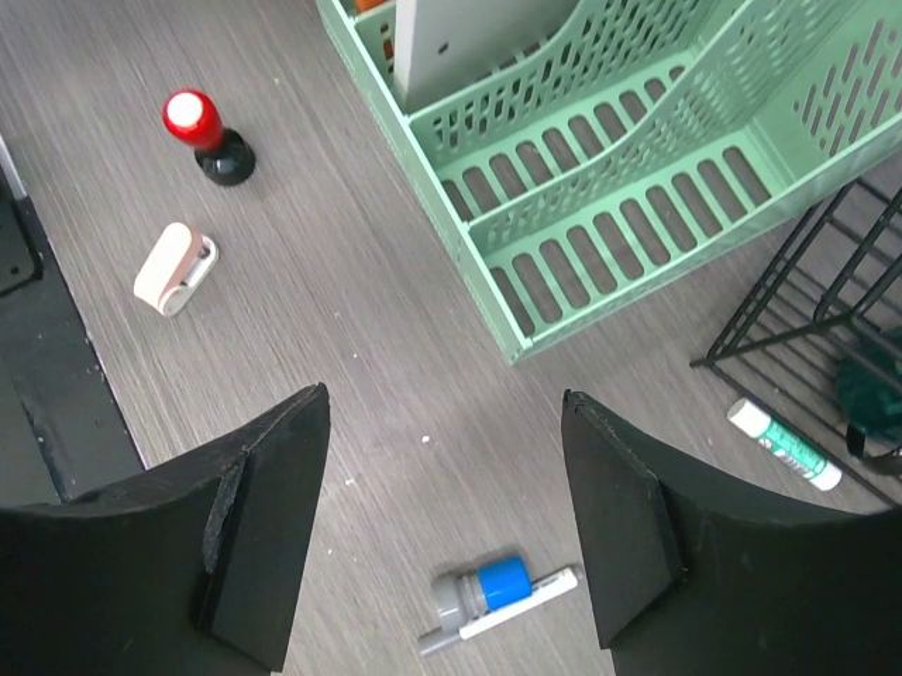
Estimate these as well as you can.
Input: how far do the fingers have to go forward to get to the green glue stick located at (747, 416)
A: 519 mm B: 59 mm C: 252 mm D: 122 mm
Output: D: 122 mm
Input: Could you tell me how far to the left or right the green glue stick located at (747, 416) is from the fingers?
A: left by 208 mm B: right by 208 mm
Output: B: right by 208 mm
